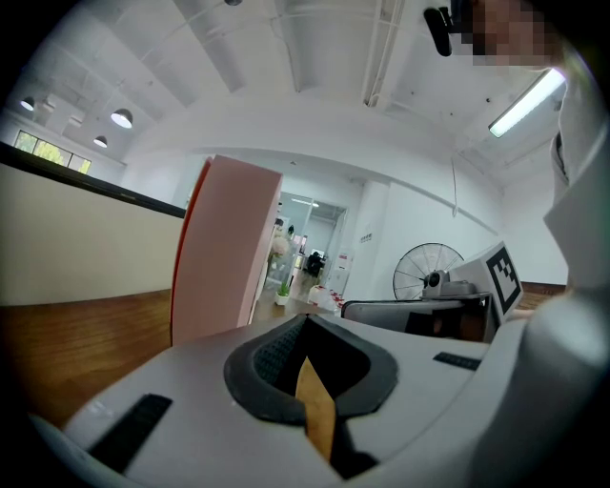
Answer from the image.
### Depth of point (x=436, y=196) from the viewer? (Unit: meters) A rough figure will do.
1.43 m

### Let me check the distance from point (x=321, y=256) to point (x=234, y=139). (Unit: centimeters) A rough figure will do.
373 cm

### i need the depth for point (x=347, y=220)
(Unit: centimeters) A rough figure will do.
340 cm

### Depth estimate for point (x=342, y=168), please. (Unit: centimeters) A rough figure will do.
167 cm

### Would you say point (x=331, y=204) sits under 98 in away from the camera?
no

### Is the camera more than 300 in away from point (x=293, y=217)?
no

